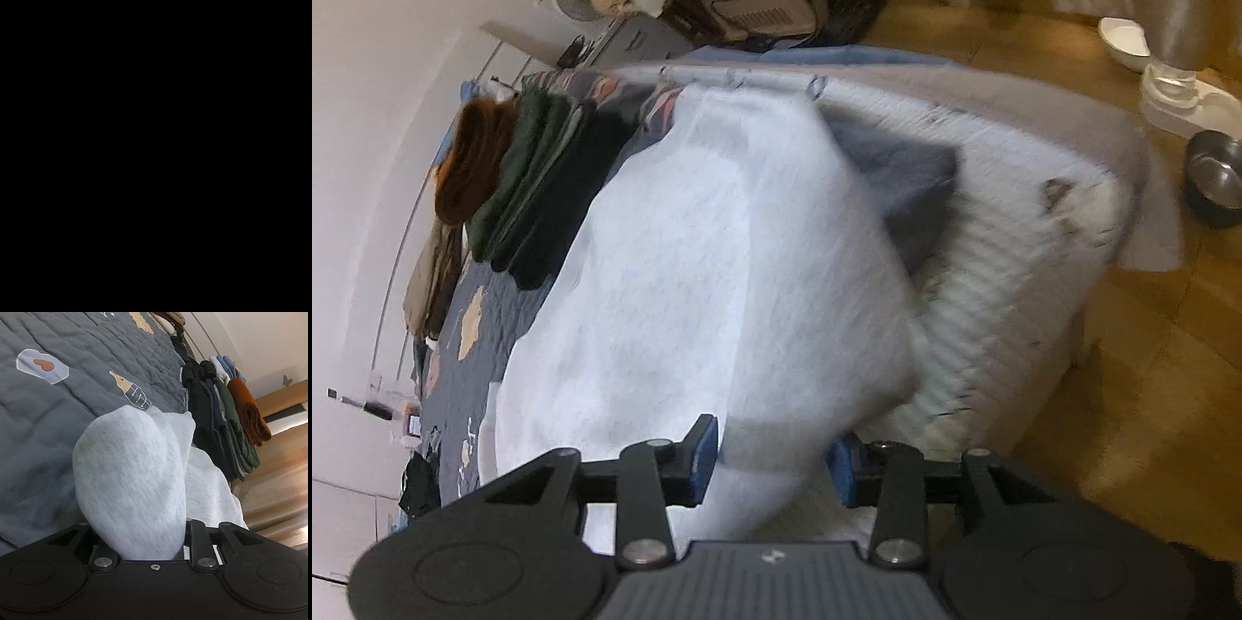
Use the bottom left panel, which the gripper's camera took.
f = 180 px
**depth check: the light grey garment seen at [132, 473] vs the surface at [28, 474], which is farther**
the surface at [28, 474]

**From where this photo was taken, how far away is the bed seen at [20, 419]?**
approximately 0.11 m

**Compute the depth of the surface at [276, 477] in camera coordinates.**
approximately 1.11 m

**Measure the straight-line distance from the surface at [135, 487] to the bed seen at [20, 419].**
approximately 0.11 m

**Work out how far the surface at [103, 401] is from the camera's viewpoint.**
approximately 0.21 m

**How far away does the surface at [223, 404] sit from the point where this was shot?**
approximately 0.49 m

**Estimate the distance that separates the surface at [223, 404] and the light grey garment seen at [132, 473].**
approximately 0.51 m

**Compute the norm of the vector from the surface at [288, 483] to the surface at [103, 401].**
approximately 1.33 m

